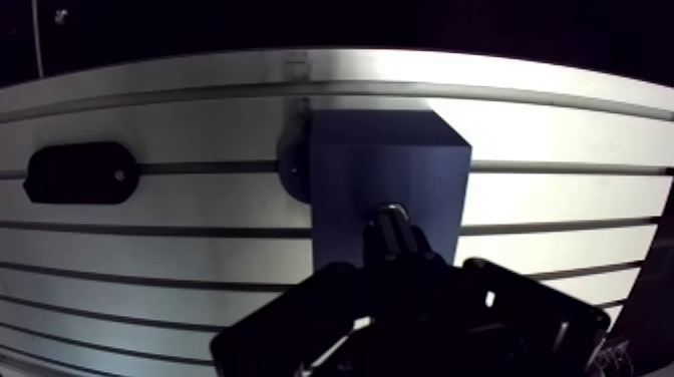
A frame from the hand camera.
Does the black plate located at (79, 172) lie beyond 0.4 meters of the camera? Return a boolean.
False

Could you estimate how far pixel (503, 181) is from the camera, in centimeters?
24.8 centimeters

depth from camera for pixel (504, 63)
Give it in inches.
8.4 inches

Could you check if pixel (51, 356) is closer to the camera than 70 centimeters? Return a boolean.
True

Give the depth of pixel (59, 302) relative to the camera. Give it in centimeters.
30.9 centimeters

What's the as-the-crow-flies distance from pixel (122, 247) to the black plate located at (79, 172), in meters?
0.072 meters

